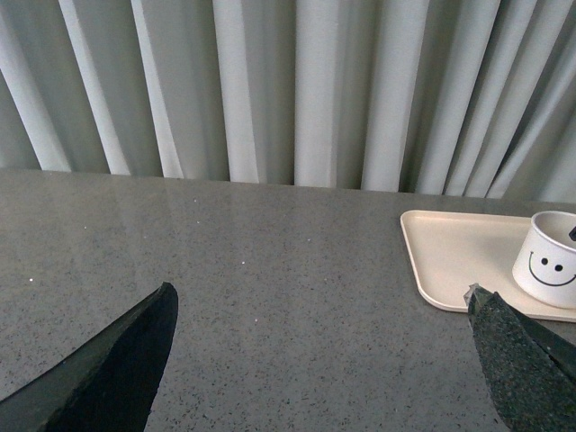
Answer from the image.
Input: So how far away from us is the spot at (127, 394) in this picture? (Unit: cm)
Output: 7.5 cm
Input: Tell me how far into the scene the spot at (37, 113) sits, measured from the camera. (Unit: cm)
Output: 67.5 cm
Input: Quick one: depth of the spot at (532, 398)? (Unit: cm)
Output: 7.6 cm
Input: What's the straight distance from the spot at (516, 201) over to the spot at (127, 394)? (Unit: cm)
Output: 74.6 cm
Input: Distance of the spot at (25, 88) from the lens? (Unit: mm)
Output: 645 mm
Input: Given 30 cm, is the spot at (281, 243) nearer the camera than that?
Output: no
